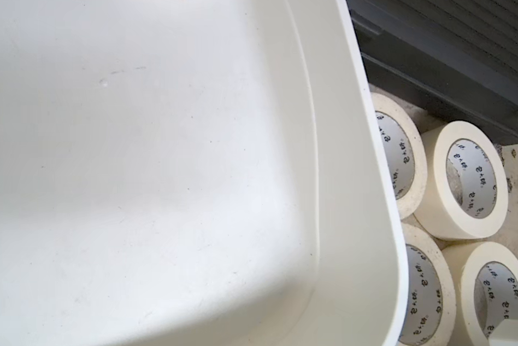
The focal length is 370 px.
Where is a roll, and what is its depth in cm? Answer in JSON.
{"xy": [462, 157], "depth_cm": 41.9}
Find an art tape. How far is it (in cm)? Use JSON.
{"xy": [400, 139], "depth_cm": 36.1}
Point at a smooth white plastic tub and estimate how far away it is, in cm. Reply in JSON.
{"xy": [36, 177], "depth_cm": 25.0}
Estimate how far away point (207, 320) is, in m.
0.279
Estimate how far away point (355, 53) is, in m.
0.265
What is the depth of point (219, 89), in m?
0.320
